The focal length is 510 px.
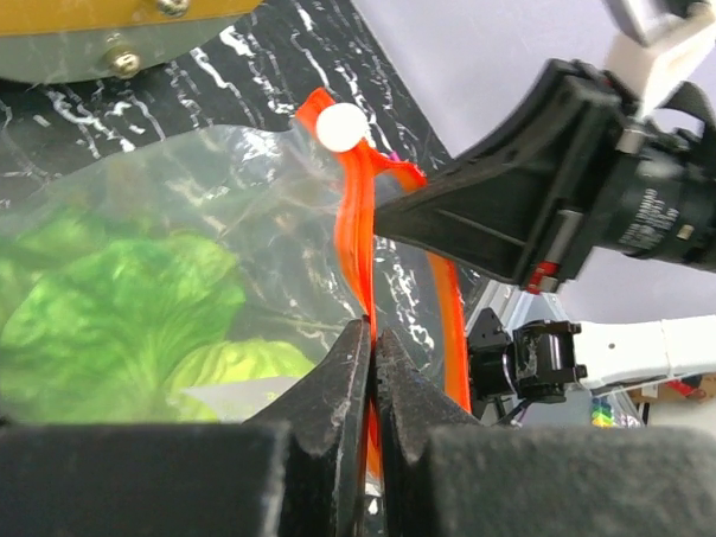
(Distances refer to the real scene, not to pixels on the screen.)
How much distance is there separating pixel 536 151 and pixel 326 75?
1.465 ft

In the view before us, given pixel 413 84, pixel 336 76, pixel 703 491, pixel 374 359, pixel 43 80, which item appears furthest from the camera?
pixel 413 84

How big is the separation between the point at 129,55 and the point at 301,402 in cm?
36.3

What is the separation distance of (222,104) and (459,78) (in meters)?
0.376

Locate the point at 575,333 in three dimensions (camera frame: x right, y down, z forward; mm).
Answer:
(231, 69, 532)

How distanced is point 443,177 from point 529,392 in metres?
0.381

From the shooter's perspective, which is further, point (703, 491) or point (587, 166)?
point (587, 166)

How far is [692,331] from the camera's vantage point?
48.3cm

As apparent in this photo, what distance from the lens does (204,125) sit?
1.557 ft

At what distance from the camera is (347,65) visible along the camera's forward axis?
645 millimetres

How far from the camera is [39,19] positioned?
0.288 meters

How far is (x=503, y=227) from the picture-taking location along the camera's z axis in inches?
9.81

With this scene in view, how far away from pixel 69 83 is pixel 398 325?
38.5cm

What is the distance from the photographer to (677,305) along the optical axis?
0.752 metres

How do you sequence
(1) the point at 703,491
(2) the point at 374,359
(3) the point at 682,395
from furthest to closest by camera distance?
1. (3) the point at 682,395
2. (2) the point at 374,359
3. (1) the point at 703,491

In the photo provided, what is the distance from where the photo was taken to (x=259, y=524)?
0.032 metres

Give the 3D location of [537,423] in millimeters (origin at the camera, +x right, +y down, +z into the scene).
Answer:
(257, 222, 721)

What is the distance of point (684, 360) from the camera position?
0.476 metres

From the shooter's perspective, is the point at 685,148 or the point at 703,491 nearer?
the point at 703,491

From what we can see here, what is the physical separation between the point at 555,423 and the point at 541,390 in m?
0.250

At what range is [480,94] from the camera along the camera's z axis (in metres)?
0.720

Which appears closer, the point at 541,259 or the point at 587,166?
the point at 587,166

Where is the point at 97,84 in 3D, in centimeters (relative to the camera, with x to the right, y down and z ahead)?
(-20.8, -14.7, 41.6)
